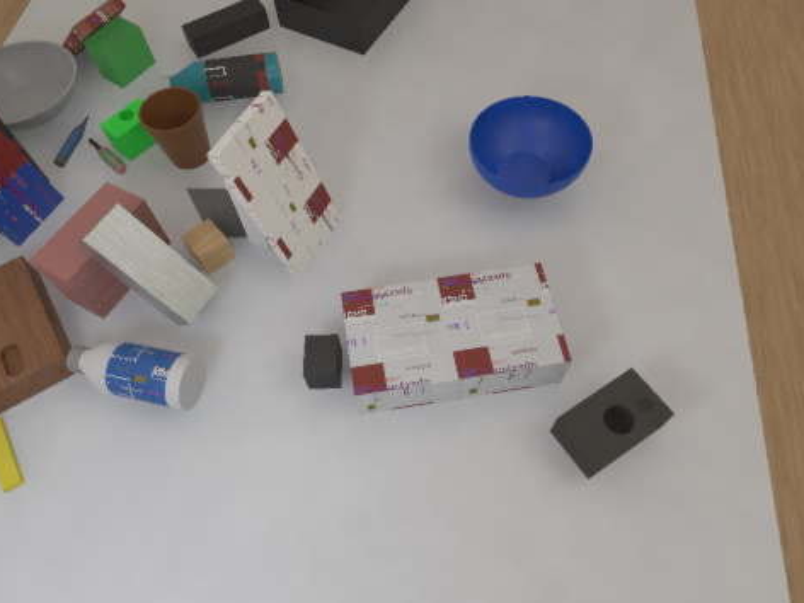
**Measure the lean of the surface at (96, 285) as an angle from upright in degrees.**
0°

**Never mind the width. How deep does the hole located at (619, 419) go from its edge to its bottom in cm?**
2.7 centimetres

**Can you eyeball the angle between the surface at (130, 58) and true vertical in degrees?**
0°

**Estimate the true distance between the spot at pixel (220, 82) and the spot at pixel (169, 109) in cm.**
8.4 centimetres

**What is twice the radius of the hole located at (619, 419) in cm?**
3.0 centimetres

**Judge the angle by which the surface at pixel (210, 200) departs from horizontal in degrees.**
90°

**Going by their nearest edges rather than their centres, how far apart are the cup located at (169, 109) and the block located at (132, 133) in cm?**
2.1 centimetres

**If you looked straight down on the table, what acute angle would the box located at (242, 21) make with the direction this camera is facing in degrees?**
61°

